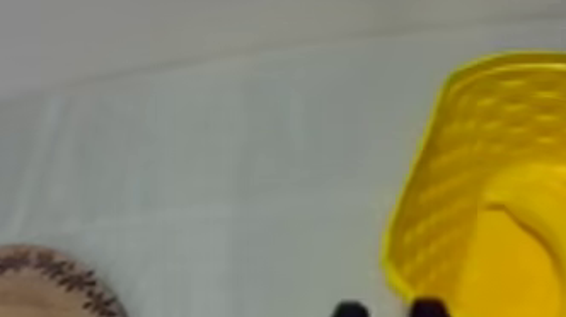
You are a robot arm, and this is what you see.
Range to the spot at pixel x=500, y=103?
(a) 45 cm (b) 22 cm
a
quick q: the spot at pixel x=113, y=12 under 110 cm from the cam?
(a) Yes (b) No
a
Say the depth of the spot at pixel x=536, y=31.
(a) 59 cm (b) 30 cm (c) 15 cm
a
Hey, which is nearer the camera, the spot at pixel x=343, y=227 or the spot at pixel x=12, y=224?
(a) the spot at pixel x=12, y=224 (b) the spot at pixel x=343, y=227
b
From this vantage point, how far off is the spot at pixel x=193, y=115?
(a) 43 cm (b) 62 cm
b
Give the depth of the spot at pixel x=488, y=307 relative to the camera.
(a) 21 cm (b) 42 cm (c) 10 cm (d) 85 cm
b
How far is the spot at pixel x=343, y=227 located from the spot at pixel x=500, y=103?
(a) 15 cm (b) 31 cm (c) 7 cm
a
How distant is the spot at pixel x=113, y=12 from the spot at pixel x=536, y=31?
(a) 77 cm (b) 42 cm
b
